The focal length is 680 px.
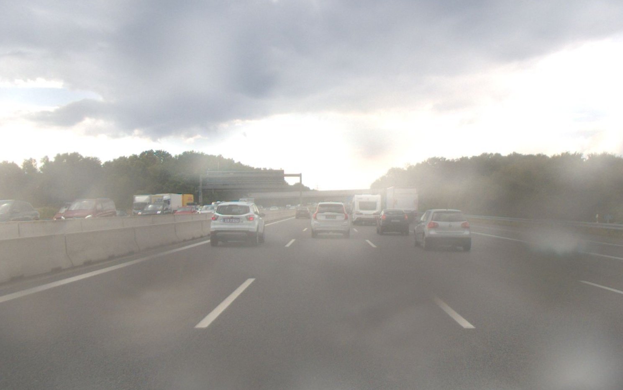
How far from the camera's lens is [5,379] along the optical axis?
6.05m

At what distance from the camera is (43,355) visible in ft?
23.4

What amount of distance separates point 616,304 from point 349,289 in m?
4.61

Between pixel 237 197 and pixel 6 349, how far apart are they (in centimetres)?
1710

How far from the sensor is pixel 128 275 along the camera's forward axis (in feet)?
49.9

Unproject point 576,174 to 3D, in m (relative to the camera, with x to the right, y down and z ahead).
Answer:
(27.72, -2.03, 69.59)

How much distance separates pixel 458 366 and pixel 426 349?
32.8 inches

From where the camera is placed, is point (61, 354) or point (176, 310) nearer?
point (61, 354)

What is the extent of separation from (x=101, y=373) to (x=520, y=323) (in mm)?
5444

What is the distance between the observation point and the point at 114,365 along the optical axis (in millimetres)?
6557

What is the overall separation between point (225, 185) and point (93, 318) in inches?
593

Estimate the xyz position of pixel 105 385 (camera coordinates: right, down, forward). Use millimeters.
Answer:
(-1759, 1548, 5833)

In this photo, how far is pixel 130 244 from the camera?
22.3m

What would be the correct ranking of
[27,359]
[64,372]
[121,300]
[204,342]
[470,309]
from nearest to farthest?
1. [64,372]
2. [27,359]
3. [204,342]
4. [470,309]
5. [121,300]

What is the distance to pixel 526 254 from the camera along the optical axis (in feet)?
74.8

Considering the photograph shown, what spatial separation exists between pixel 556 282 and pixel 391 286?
367cm

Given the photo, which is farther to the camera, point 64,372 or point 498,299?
point 498,299

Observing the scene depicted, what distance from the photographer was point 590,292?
12.5 metres

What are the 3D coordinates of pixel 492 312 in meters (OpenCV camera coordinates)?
(2.69, 1.66, 9.90)

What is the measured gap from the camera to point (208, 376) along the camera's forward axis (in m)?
6.19

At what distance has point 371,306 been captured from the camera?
10.6m

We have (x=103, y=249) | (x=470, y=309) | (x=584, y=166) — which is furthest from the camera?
(x=584, y=166)

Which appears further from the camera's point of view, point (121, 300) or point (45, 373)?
point (121, 300)
